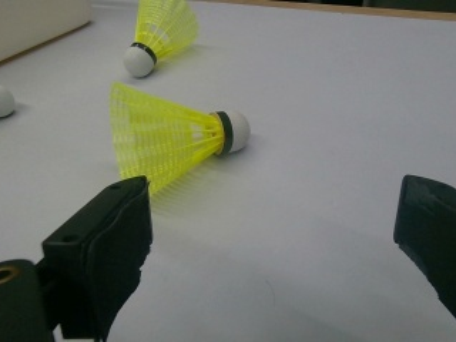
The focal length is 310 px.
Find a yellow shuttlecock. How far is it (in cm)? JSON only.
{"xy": [167, 136], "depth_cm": 15.8}
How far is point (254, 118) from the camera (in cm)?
22.8
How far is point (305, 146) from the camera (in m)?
0.202
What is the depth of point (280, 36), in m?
0.342
